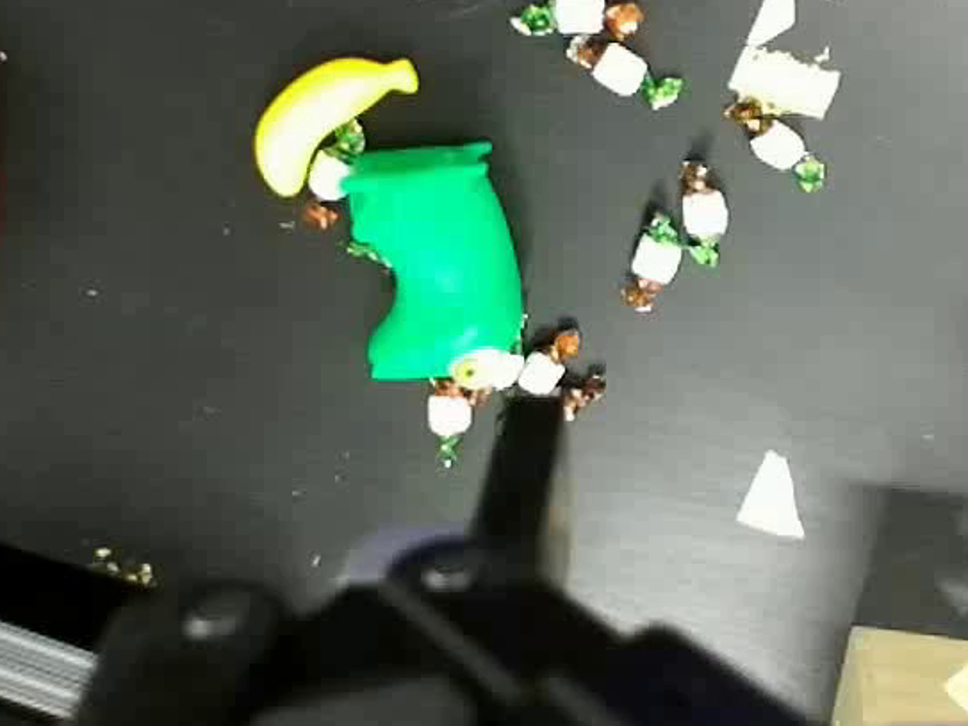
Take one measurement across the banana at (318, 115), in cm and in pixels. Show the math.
True span ~ 8.4 cm
Edges: (256, 172), (381, 60)
Apparent span = sqrt((381 - 256)**2 + (172 - 60)**2) = 168 px
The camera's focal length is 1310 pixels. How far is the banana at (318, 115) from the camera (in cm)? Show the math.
Depth = focal length * true span / apparent span = 1310 * 8.4 / 168 = 65.5 cm
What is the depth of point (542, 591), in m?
0.11
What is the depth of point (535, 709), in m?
0.09
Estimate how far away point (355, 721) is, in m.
0.11
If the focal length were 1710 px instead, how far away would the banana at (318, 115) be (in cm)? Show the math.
Depth = focal length * true span / apparent span = 1710 * 8.4 / 168 = 85.5 cm
